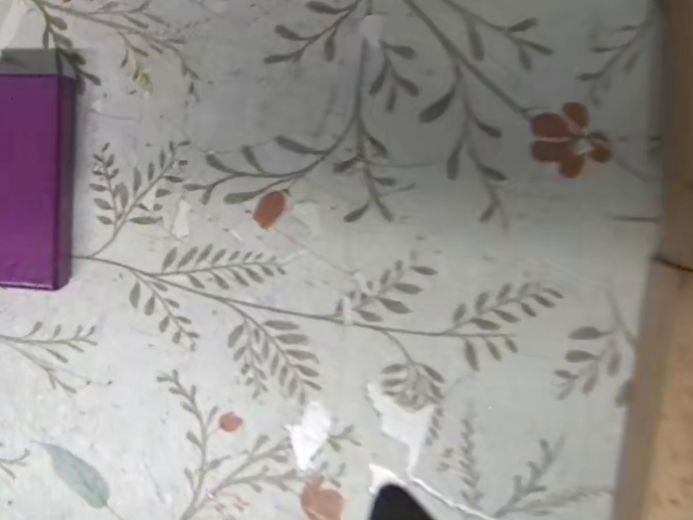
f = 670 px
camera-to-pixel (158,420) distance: 21 centimeters
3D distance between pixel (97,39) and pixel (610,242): 15 centimeters
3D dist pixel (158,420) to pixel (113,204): 6 centimeters
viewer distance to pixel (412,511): 10 centimeters
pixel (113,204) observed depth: 20 centimeters
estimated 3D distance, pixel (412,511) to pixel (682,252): 13 centimeters
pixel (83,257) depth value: 20 centimeters
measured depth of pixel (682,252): 20 centimeters
